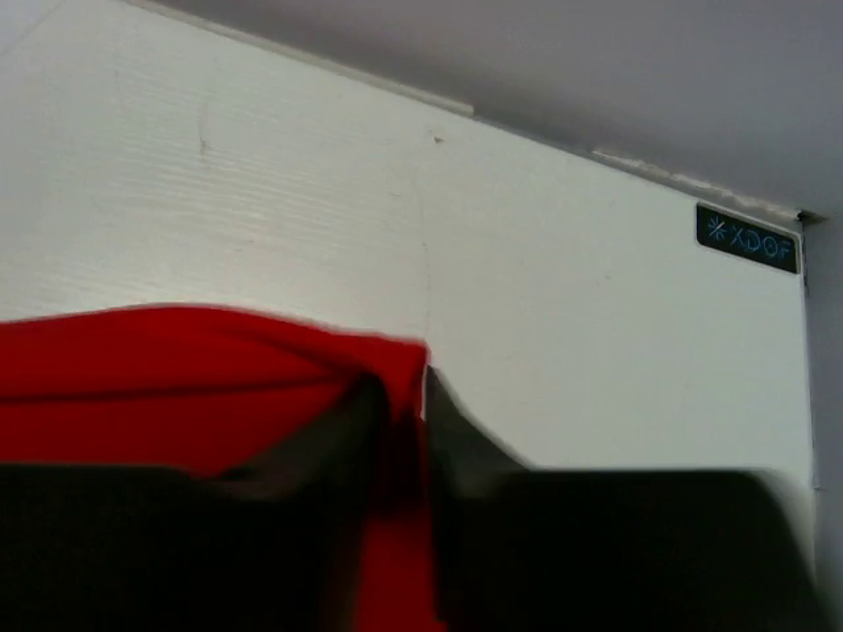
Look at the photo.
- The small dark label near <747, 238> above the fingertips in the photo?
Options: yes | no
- yes
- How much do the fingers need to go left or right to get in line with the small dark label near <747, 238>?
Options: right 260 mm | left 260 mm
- right 260 mm
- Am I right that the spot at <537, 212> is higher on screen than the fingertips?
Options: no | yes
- yes
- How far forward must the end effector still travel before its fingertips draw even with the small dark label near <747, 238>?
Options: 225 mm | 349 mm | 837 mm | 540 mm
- 225 mm
